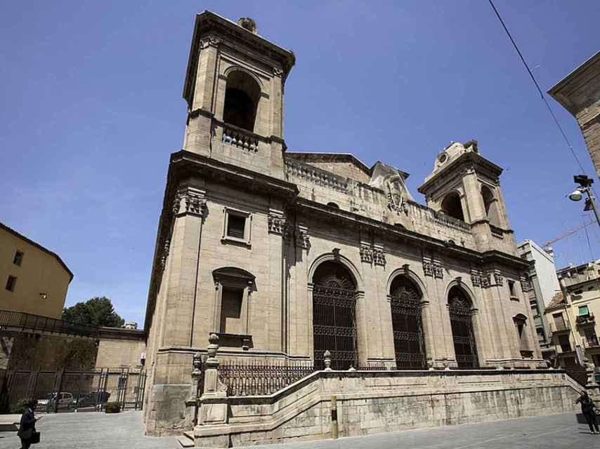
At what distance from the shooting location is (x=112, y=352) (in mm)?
33312

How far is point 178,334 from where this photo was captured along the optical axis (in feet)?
40.9

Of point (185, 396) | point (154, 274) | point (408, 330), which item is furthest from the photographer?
point (154, 274)

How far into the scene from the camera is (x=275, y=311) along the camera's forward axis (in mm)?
14586

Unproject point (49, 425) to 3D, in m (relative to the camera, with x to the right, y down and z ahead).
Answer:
(-9.49, 7.63, 14.20)

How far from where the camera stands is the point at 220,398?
32.6ft

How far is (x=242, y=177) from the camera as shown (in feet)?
51.3

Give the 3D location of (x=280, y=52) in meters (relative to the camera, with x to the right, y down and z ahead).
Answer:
(-1.03, -9.17, 19.91)

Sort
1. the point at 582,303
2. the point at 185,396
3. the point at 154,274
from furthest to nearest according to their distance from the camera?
the point at 582,303, the point at 154,274, the point at 185,396

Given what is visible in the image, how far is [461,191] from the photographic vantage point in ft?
90.5

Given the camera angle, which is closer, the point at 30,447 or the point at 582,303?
the point at 30,447

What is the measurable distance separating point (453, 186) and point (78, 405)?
2952cm

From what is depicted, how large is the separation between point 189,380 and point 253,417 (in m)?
2.88

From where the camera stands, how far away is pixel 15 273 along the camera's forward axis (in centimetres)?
2891

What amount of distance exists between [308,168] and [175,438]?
44.1ft

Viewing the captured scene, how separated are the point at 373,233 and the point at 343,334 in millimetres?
5619

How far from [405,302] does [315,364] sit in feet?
22.6

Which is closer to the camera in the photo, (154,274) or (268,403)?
(268,403)

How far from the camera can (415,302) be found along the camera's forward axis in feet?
68.0

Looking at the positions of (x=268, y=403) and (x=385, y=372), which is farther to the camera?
(x=385, y=372)

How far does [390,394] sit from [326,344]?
464 cm

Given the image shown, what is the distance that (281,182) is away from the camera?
1652cm

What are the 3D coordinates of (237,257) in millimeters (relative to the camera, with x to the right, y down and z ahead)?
(-2462, 1293, 14828)
